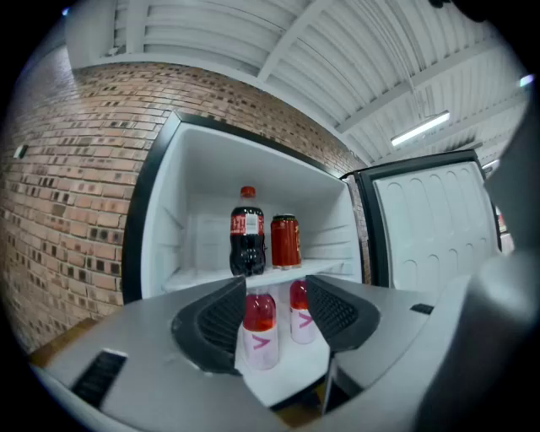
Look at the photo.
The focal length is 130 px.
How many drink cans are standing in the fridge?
Just one
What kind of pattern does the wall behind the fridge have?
It has a brick pattern in mixed tan and reddish-brown tones.
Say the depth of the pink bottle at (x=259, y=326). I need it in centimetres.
17.6 cm
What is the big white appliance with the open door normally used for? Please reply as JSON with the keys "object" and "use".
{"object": "fridge", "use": "keeping food and drinks cold"}
